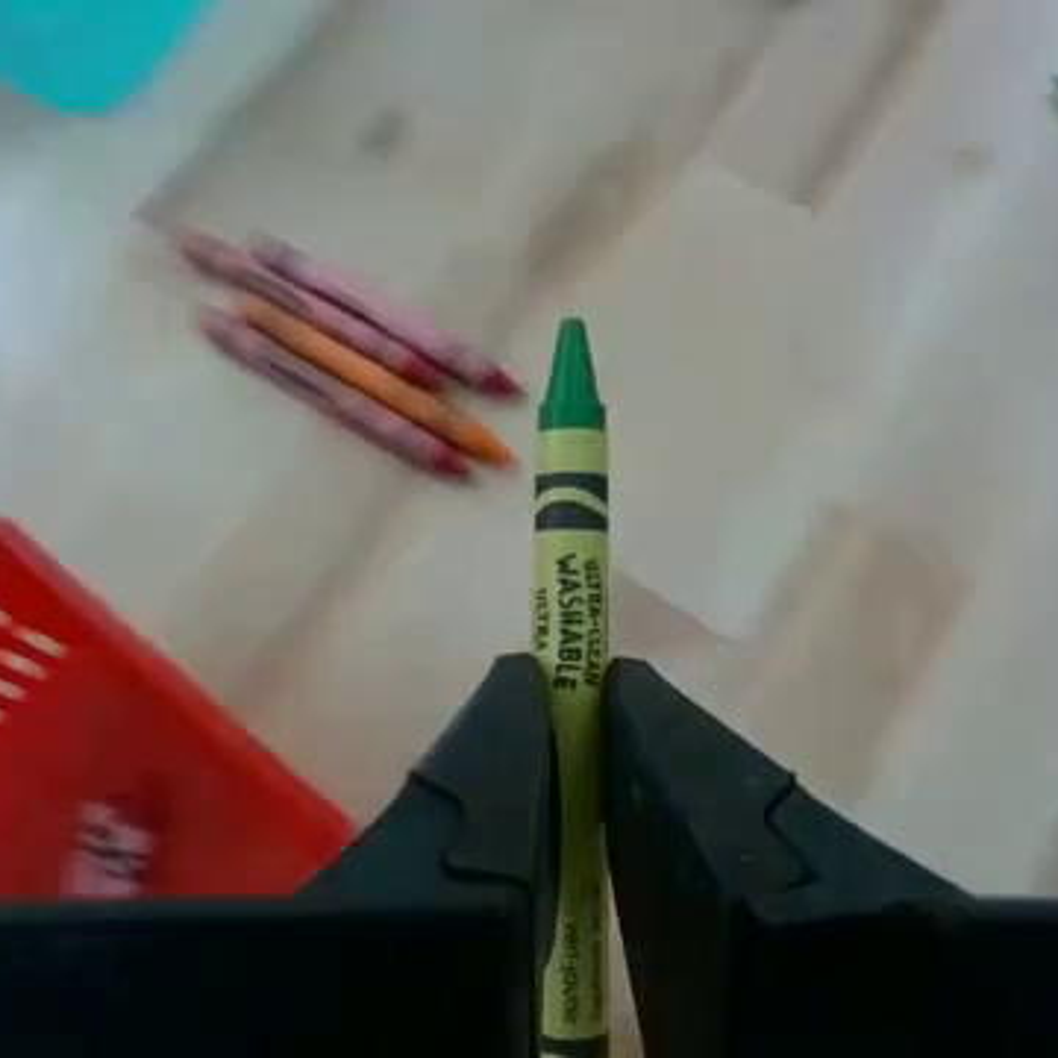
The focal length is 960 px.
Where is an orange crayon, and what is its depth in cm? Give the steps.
Pixel: (283, 327)
Edges: (239, 303), (512, 460)
Size in pixels = √((512 − 239)² + (460 − 303)²) = 315 px
True size ≈ 9.1 cm
Distance from the camera = focal length × true size ÷ size in pixels = 960 × 9.1 ÷ 315 = 27.7 cm
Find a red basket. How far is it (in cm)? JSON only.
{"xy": [1, 762], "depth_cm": 23.8}
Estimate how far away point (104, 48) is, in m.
0.311
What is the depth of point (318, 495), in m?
0.261
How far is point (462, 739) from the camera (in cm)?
8.3
